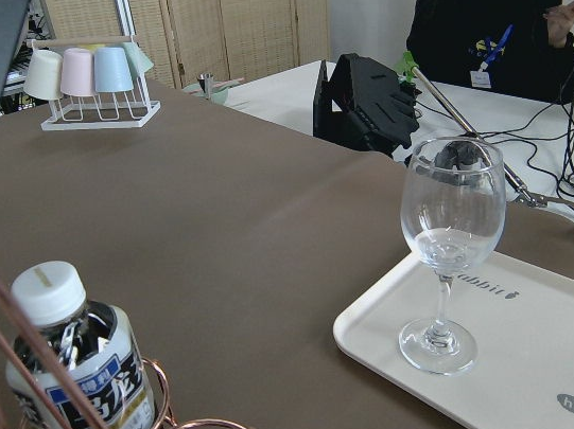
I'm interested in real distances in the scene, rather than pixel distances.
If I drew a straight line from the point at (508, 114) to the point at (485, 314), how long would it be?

86.7 centimeters

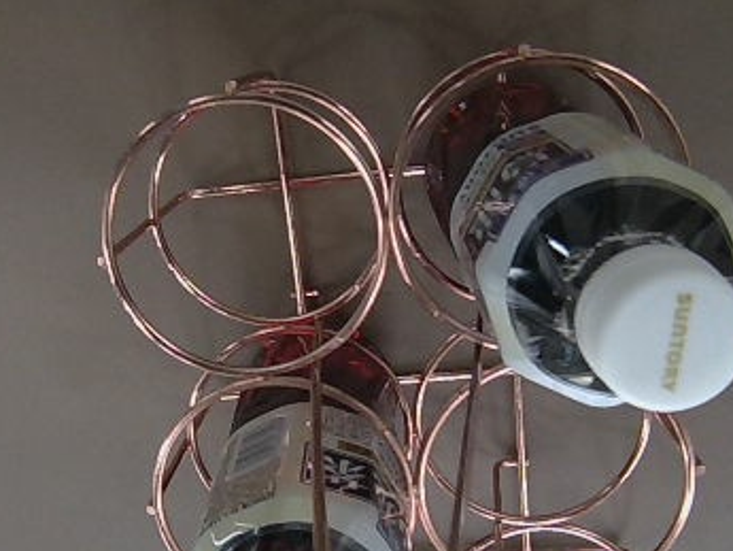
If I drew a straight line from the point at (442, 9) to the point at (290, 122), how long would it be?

7.2 centimeters

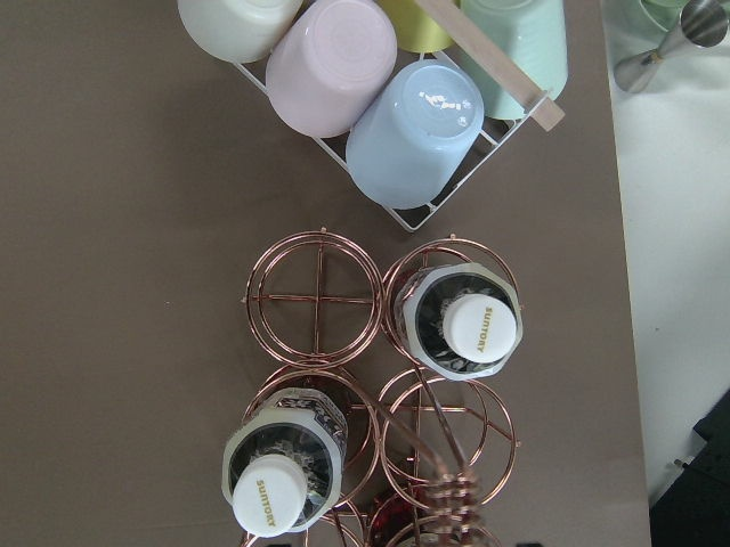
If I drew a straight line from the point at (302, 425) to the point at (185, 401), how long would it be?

18.7 centimeters

